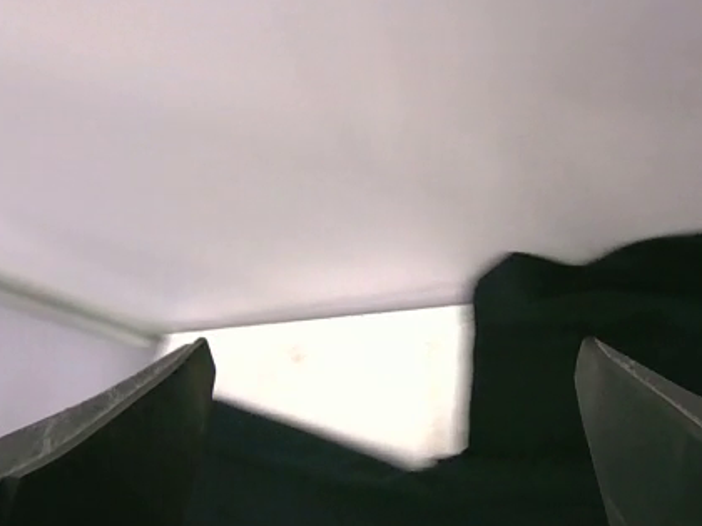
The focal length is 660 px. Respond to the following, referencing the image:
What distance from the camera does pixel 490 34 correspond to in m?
0.176

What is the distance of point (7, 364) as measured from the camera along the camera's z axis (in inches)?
29.30

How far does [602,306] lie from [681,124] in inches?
4.44

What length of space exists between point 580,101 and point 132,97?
0.568 ft

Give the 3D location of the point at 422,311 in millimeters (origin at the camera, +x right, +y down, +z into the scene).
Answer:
(45, 30, 404)

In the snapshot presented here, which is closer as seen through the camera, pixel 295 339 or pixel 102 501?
pixel 102 501

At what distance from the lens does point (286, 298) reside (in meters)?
0.517

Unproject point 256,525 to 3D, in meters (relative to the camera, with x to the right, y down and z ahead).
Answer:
(-0.065, 0.182, 0.457)

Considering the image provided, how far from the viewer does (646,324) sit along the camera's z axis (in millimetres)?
266

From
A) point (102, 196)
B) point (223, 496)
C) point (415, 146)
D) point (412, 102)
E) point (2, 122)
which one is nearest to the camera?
point (412, 102)

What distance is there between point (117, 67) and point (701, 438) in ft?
0.753

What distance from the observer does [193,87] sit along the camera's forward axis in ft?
0.809

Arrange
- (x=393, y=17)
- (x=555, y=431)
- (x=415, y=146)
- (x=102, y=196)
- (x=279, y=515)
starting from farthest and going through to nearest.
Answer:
1. (x=279, y=515)
2. (x=102, y=196)
3. (x=555, y=431)
4. (x=415, y=146)
5. (x=393, y=17)

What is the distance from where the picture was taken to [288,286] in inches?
19.11

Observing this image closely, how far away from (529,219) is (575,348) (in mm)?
65

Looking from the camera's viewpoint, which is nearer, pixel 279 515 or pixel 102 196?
pixel 102 196

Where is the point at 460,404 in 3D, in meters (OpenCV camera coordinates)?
(0.059, 0.076, 0.344)

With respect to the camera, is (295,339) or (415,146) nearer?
(415,146)

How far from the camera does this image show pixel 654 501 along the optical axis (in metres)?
0.102

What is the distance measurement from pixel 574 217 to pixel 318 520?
0.250 metres

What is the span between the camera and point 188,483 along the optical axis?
136mm

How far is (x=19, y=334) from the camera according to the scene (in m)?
0.753

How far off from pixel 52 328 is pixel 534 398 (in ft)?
2.089
